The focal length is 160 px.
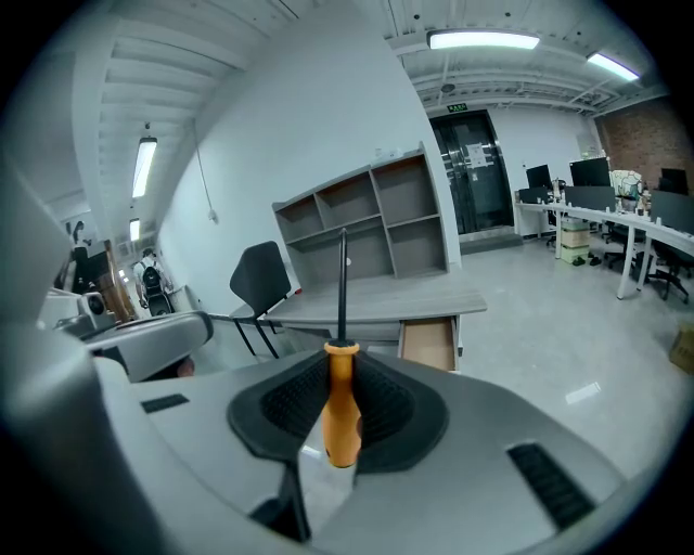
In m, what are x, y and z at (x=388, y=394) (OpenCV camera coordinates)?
(0.021, 0.059, 0.068)

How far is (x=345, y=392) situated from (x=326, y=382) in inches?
0.63

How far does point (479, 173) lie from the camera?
2.38 meters

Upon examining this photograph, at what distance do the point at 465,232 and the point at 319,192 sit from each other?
340.2cm

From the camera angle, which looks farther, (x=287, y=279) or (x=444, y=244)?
(x=287, y=279)

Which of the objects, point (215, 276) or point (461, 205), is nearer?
point (215, 276)

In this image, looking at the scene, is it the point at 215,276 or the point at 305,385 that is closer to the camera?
the point at 305,385

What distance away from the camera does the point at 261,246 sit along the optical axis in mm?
947

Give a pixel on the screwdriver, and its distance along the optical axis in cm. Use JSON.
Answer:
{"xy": [341, 417], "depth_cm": 10.2}

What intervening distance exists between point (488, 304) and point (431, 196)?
1.37 m

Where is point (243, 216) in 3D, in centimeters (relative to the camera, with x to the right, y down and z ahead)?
(-86.6, -48.1, 121.5)

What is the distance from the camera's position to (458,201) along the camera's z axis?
2769 mm

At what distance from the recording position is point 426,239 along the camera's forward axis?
2.652 ft

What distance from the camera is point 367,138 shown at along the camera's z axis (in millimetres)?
708

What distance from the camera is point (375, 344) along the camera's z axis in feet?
3.32

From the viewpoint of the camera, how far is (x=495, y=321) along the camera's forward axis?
43.36 inches

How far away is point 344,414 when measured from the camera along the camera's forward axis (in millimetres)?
102

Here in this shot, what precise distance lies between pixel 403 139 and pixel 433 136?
146 millimetres
